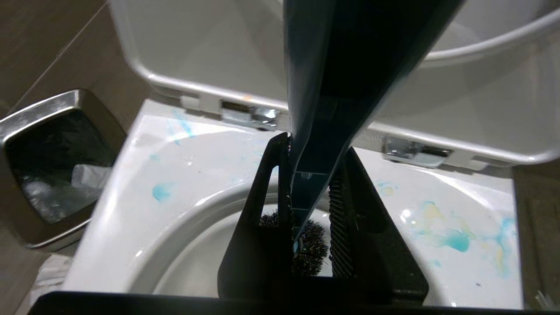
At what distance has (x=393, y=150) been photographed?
28.2 cm

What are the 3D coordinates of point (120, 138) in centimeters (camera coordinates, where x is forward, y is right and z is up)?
(50.9, -28.8, 3.1)

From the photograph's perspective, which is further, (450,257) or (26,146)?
(26,146)

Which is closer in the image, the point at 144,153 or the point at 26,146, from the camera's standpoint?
the point at 144,153

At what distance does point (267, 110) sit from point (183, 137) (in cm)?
8.7

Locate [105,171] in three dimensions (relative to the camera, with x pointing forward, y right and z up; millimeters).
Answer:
(491, -305, -28)

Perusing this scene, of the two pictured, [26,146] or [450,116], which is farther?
[26,146]

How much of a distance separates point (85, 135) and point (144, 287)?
37.6 cm

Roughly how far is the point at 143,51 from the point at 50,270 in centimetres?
49.2

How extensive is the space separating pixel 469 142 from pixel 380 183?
0.089 m

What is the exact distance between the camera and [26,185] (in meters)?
0.390

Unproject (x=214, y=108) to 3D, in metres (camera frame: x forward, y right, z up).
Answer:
(0.283, -0.065, 0.047)

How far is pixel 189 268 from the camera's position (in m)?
0.254

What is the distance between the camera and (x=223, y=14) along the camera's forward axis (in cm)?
24.4

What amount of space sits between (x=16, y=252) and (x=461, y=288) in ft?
2.157

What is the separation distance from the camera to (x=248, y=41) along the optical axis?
255mm

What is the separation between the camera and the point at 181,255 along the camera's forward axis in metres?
0.246

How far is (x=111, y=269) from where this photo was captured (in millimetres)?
216

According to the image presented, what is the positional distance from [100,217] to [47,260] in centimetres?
43.3

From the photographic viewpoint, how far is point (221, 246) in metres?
0.284

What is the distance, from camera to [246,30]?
0.250m
